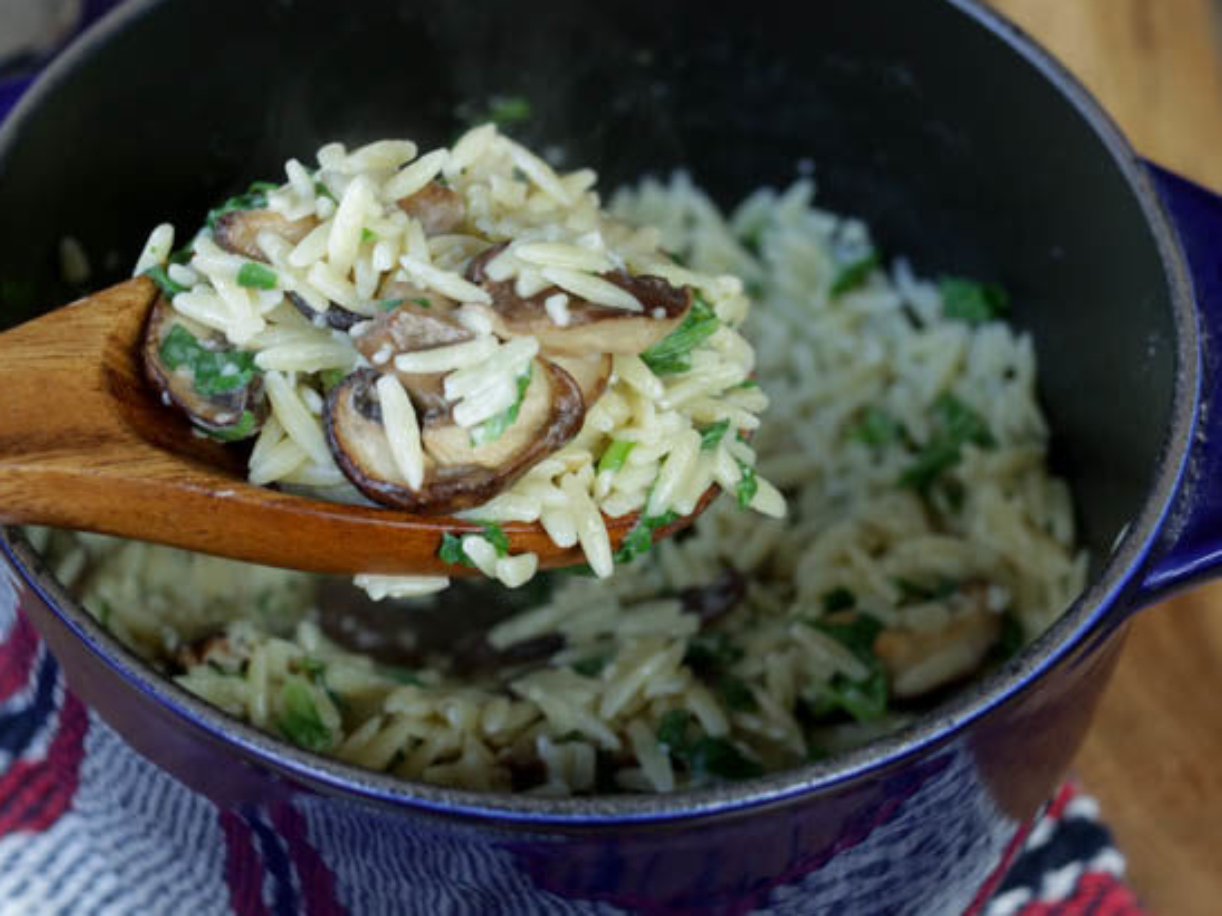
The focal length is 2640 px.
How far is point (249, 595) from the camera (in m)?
0.543
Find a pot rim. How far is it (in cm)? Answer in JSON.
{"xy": [715, 798], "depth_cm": 39.8}
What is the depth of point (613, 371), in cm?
46.1
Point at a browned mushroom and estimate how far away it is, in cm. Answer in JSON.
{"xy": [450, 443], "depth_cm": 44.6}
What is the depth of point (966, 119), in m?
0.540
